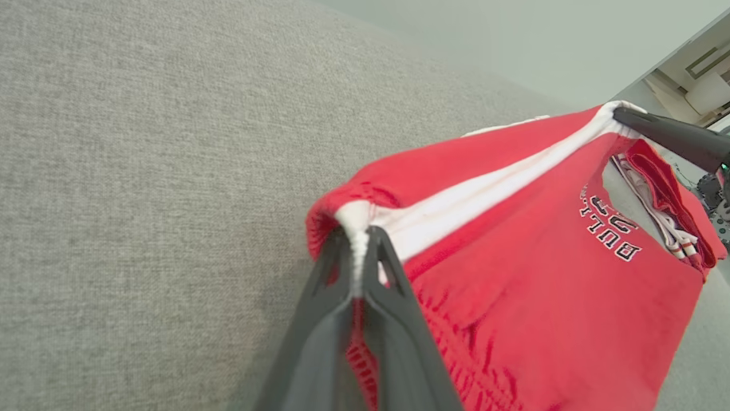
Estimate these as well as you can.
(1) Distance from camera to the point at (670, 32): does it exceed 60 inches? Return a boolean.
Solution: false
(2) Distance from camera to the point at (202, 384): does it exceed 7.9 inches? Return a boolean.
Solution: false
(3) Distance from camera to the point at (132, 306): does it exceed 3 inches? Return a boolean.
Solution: true
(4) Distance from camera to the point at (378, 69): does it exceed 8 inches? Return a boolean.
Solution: true
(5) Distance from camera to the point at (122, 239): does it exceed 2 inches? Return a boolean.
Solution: true
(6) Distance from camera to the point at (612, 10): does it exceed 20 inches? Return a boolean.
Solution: true
